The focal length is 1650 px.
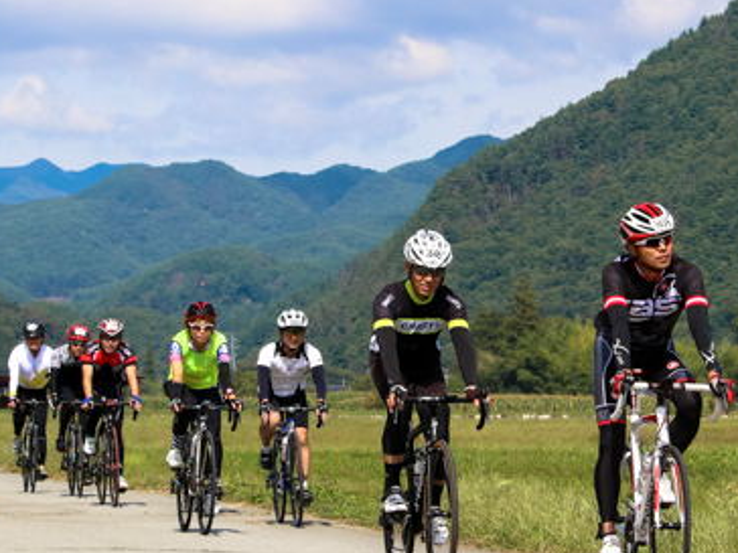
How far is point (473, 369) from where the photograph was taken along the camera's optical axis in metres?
10.2

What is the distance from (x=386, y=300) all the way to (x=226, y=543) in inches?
144

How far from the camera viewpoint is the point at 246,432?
53926 millimetres

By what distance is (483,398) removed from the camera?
397 inches

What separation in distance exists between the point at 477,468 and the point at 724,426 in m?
39.9

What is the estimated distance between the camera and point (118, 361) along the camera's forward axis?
1940 cm

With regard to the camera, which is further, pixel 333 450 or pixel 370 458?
pixel 333 450

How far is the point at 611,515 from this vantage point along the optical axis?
947cm

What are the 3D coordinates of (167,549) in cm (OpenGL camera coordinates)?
(-154, -210, -1280)

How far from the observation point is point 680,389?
926 centimetres

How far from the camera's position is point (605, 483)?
9.45 meters

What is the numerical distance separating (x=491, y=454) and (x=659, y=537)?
25.7m

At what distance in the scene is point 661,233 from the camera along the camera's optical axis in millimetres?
9314

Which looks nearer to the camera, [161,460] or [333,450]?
[161,460]

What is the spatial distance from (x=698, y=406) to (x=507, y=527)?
4.26 meters

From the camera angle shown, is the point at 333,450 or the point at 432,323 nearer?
the point at 432,323

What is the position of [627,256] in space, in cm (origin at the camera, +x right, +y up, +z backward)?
(148, 12, -939)

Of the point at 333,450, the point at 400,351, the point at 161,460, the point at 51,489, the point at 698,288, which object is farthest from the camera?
the point at 333,450

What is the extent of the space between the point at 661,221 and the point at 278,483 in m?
7.44

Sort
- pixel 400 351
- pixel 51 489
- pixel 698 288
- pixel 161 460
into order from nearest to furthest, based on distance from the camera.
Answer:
pixel 698 288 → pixel 400 351 → pixel 51 489 → pixel 161 460

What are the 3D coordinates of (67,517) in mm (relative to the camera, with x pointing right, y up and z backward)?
(-2951, -2375, -16507)

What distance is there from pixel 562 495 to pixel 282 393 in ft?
9.18

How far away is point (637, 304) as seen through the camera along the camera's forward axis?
9418 mm
